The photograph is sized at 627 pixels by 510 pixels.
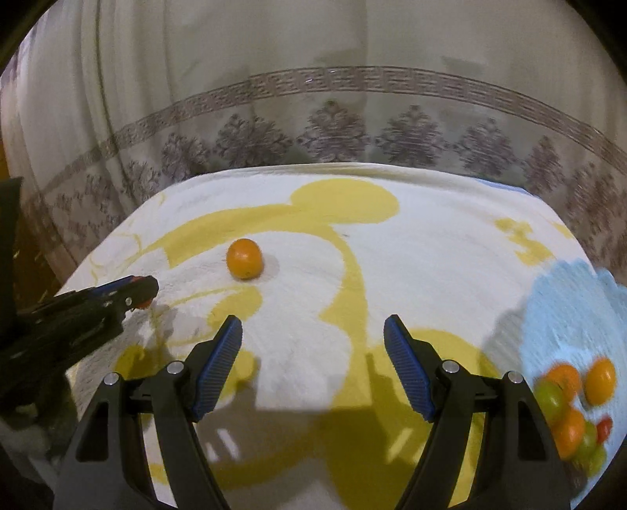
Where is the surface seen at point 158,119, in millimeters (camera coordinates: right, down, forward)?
(-354, -320, 409)

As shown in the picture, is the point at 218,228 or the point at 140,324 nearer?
the point at 140,324

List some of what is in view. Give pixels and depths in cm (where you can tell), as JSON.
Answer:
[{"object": "basket", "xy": [572, 314]}, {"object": "curtain", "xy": [314, 117], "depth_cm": 39.7}]

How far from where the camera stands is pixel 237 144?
0.471 metres

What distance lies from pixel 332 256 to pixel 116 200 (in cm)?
74.2

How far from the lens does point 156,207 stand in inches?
14.86

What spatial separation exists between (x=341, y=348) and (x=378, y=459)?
3.38 inches

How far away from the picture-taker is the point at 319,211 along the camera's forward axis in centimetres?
29.9

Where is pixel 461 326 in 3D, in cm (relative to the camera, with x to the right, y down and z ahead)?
(11.9, 5.5, 15.9)

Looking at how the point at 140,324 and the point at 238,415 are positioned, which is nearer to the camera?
the point at 238,415

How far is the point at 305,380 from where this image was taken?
0.151 meters

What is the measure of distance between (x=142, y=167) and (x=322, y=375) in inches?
21.12

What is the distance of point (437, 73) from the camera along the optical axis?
0.277m

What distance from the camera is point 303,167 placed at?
399 millimetres

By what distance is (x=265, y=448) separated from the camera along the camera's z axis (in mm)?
115

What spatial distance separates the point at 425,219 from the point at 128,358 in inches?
13.95

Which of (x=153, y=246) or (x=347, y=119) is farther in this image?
(x=347, y=119)

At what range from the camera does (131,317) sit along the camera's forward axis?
0.643ft
